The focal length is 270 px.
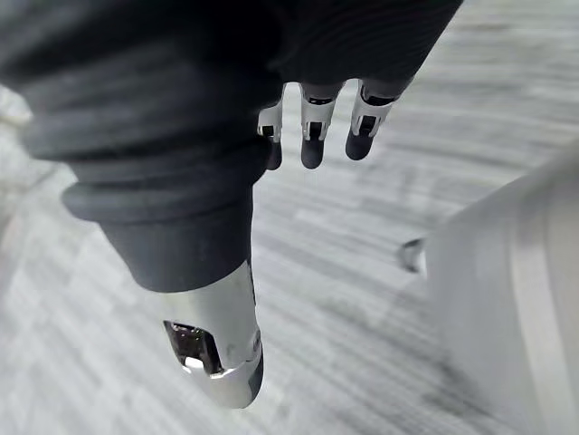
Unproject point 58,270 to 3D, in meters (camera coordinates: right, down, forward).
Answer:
(-0.879, 0.168, 1.066)

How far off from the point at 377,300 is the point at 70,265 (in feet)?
3.65

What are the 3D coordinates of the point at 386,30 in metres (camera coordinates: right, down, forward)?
(0.024, -0.045, 0.063)

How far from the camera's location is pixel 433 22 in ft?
0.22

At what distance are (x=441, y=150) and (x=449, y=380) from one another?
0.42m

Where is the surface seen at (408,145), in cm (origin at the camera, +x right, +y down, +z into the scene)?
(26.3, -17.1, 57.0)

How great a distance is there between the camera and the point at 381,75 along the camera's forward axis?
81 mm

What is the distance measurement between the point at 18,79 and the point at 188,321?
54 mm

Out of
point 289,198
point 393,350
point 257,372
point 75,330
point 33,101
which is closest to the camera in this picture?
point 33,101

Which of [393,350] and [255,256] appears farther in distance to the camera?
[255,256]

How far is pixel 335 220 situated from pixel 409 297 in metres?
0.21

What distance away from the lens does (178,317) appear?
64 millimetres

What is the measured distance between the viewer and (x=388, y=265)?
0.54m

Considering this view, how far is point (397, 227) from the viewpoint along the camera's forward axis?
547 mm

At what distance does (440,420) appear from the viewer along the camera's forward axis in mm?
455

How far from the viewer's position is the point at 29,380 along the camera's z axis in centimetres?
102.5

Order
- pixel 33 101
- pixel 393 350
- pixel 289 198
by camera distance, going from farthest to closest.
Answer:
pixel 289 198
pixel 393 350
pixel 33 101

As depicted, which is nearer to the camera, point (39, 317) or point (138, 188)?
point (138, 188)

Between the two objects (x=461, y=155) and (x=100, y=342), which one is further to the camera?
(x=100, y=342)

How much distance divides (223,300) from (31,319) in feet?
4.86

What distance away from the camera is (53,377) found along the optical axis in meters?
0.96

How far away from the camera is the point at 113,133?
0.148ft

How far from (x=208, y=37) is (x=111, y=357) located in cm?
104.5
